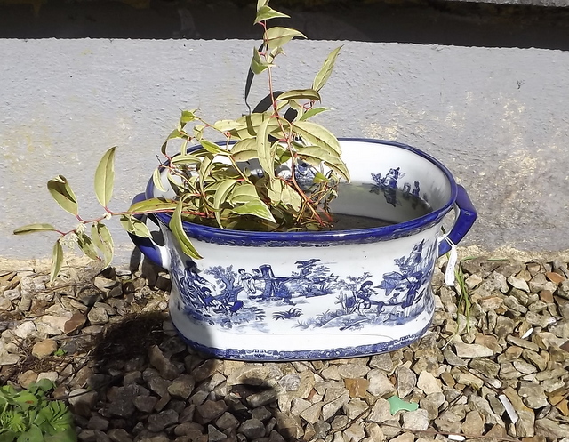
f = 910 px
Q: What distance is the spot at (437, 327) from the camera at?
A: 1.31 metres
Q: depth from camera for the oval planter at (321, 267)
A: 1.12 metres
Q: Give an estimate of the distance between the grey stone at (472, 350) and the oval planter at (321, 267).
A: 0.28 metres
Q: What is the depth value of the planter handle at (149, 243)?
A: 1.21 metres
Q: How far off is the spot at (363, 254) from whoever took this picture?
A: 1.12 metres
